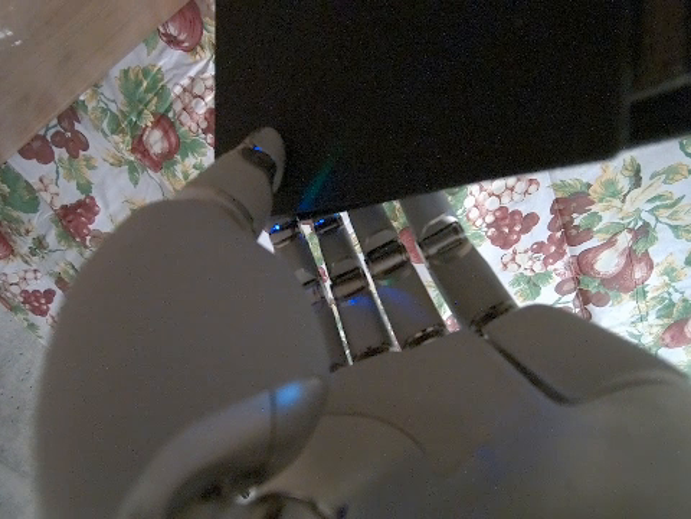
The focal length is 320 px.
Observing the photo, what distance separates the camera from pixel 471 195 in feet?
1.447

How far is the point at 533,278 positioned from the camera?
49.1 cm

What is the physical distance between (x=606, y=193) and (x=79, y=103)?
726 millimetres

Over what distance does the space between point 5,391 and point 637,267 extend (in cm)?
114.7

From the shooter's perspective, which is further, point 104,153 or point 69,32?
point 104,153

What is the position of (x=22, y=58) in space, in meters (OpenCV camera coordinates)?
(-0.307, -0.175, 0.294)

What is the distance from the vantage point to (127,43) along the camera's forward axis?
0.386 meters

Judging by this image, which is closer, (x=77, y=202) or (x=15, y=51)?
(x=15, y=51)

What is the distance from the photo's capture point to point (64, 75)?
369mm

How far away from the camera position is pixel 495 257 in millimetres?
484

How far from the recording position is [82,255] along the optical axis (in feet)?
1.899

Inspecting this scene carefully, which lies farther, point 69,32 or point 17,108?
point 17,108

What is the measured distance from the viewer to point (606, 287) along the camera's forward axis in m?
0.476

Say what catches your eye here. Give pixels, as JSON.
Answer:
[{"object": "album", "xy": [451, 87]}]

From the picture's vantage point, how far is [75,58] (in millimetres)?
349

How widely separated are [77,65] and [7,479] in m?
0.749

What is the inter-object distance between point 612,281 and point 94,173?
2.674ft

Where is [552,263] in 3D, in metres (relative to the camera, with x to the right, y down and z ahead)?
(0.295, 0.005, 0.475)
